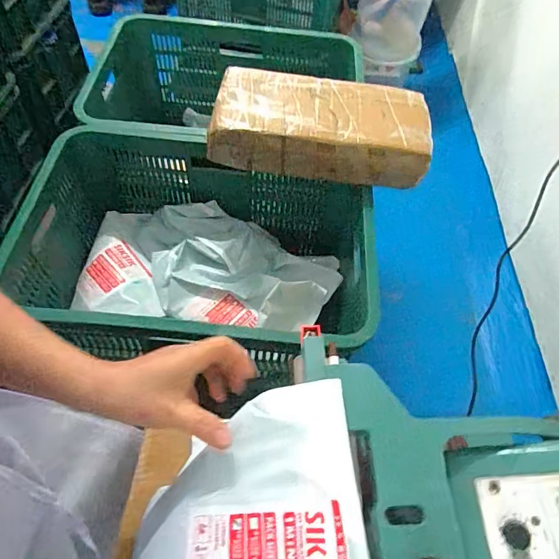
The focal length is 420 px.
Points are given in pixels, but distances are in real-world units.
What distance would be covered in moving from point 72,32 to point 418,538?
1.376 m

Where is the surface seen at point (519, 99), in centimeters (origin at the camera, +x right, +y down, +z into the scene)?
(74.6, -55.9, 131.6)

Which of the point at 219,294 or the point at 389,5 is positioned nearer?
the point at 219,294

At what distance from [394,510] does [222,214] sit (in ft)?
2.099

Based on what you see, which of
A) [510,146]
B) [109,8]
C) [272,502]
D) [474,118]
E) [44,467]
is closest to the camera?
[272,502]

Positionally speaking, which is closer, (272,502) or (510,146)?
(272,502)

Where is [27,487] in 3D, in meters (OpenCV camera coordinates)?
(-0.226, 0.186, 0.380)

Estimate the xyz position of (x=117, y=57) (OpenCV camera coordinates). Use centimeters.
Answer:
(-38.3, -52.4, 100.0)

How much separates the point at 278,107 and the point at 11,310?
1.575 feet

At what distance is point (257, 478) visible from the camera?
0.326m

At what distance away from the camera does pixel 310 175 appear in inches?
26.64

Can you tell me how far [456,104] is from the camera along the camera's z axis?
5.372ft

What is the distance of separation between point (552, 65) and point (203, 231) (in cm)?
113.9

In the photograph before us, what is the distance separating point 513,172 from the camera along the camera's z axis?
1.331m

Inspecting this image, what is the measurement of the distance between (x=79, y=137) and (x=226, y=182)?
10.19 inches

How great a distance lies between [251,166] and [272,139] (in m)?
0.061

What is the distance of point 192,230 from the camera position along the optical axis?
82.5 centimetres

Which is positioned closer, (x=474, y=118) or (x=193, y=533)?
(x=193, y=533)

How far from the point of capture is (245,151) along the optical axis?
640mm

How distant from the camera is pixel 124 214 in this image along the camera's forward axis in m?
0.869

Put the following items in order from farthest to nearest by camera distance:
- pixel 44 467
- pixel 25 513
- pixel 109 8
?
pixel 109 8
pixel 44 467
pixel 25 513

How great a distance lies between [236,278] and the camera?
77.3 cm

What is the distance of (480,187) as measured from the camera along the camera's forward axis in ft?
4.825
